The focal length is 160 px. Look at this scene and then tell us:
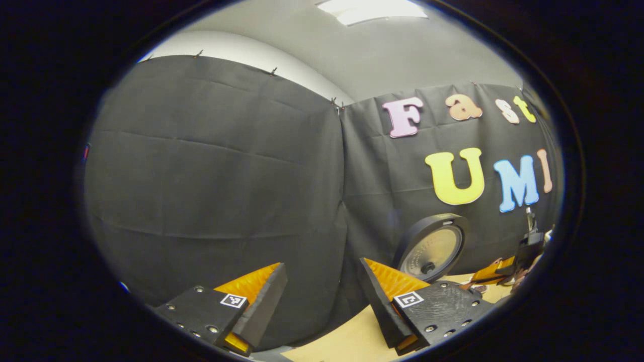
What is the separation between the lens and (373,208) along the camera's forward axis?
3.182ft

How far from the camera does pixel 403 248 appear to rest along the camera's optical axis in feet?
1.097

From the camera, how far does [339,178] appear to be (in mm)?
1118

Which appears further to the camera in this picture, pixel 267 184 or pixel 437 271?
pixel 267 184

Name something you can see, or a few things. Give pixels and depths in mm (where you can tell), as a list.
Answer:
- black cloth wall (216, 166): 531 mm
- bench (347, 339)

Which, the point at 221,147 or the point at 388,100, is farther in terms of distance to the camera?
the point at 388,100

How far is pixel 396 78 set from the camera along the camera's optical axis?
7.315 feet

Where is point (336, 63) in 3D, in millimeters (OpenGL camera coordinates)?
(267, 2507, -2191)

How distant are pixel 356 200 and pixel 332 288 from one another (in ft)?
2.265

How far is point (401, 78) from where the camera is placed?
85.45 inches

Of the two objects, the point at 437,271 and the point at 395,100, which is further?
the point at 395,100

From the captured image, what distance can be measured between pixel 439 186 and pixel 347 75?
9.977 feet

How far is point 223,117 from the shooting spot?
57.6cm

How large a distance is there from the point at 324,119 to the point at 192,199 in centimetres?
107.2

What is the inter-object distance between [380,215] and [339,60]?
3.001 m

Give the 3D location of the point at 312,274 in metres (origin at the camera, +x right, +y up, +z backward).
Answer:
(-0.054, -0.580, -0.744)

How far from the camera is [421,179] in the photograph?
31.94 inches

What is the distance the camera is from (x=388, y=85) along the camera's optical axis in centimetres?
250.3
